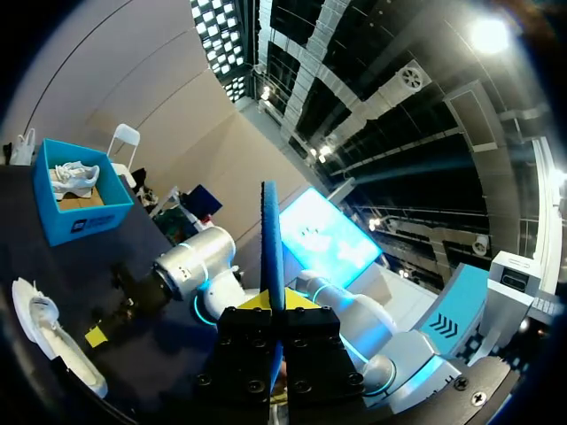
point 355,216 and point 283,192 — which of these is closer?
point 283,192

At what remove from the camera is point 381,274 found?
7.294 feet

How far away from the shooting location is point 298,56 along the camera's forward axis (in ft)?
12.98

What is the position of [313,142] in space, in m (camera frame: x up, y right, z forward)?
(3.275, 1.390, 7.813)

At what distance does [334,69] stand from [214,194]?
4.52 metres

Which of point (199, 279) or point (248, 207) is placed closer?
point (199, 279)

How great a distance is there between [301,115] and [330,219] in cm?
618.8

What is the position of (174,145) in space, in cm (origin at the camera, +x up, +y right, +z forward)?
(96.3, -146.0, 210.9)

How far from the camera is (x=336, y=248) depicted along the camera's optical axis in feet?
5.41

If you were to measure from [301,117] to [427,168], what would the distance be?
16.323 ft

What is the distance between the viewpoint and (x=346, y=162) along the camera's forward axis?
726.8cm

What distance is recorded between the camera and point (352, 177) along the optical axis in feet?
25.16

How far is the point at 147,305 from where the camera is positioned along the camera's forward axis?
0.738 ft

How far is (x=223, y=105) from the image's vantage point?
216.5 centimetres

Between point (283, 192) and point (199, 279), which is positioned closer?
point (199, 279)

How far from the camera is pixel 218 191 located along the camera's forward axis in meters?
2.24

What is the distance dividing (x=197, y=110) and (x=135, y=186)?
1.23 meters

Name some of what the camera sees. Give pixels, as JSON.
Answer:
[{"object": "insole", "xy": [272, 248]}]
